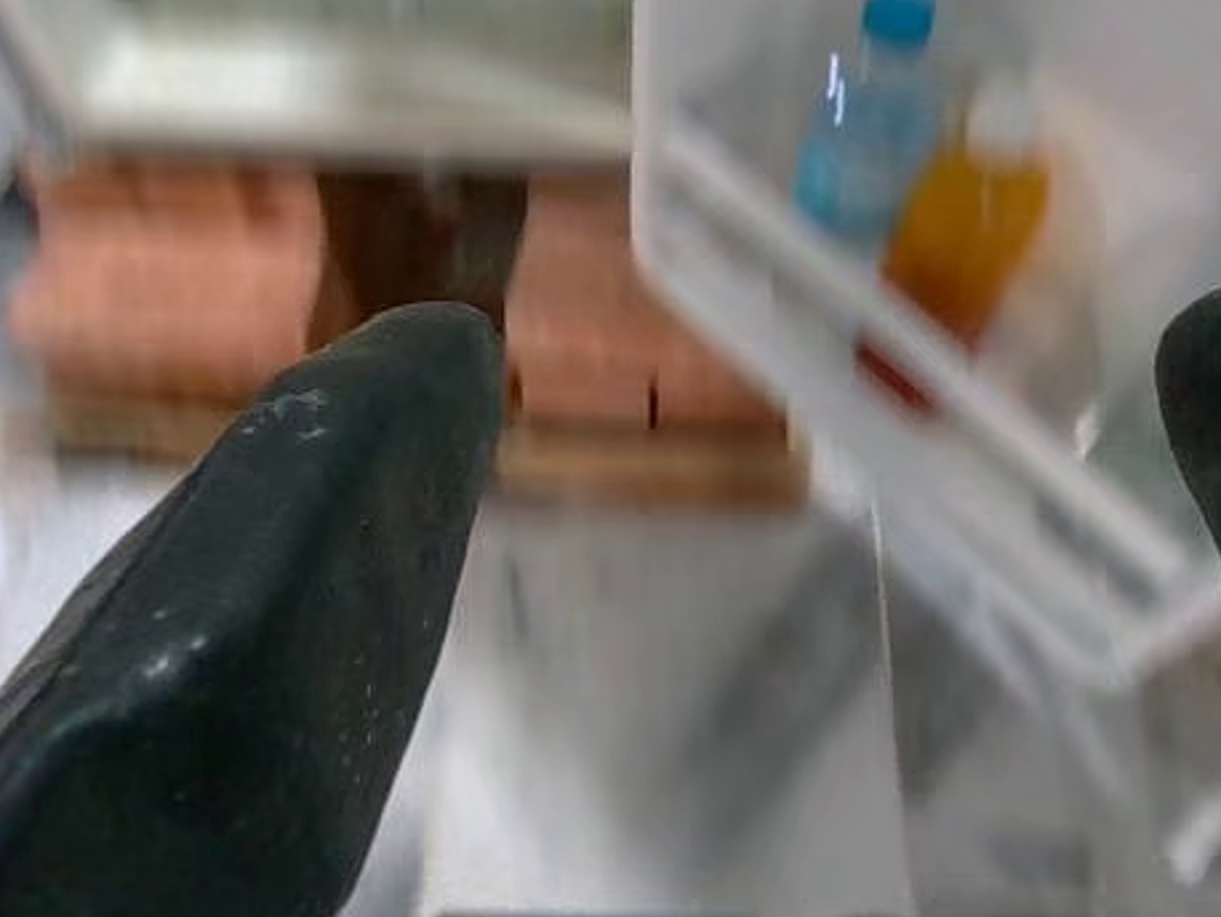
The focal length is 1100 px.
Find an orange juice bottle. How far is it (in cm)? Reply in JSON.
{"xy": [969, 222], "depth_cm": 45.5}
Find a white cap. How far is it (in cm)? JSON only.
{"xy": [1006, 121], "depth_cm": 43.3}
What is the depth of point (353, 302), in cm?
86.4
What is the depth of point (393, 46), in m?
0.781
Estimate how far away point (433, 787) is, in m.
0.731
